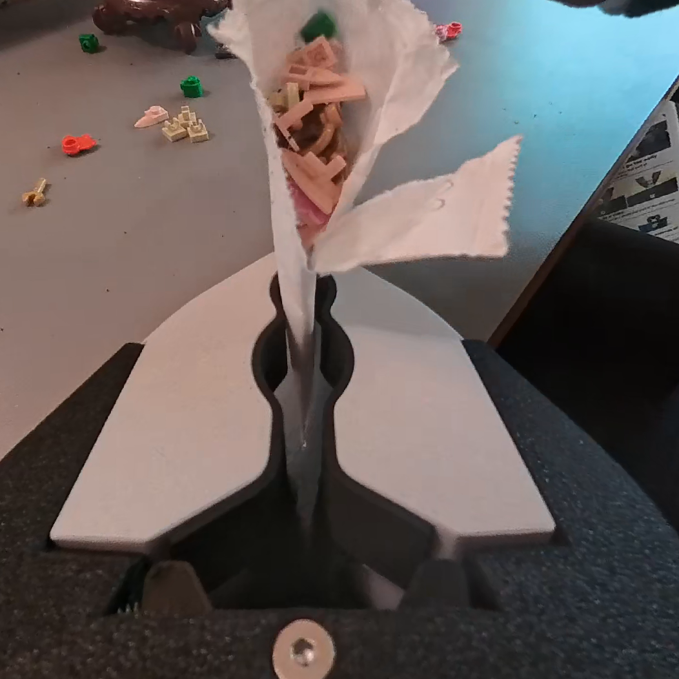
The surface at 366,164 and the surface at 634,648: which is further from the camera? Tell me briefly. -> The surface at 366,164 is further away.
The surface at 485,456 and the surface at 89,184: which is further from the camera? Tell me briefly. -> The surface at 89,184 is further away.
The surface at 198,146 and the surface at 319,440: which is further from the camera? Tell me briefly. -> The surface at 198,146 is further away.
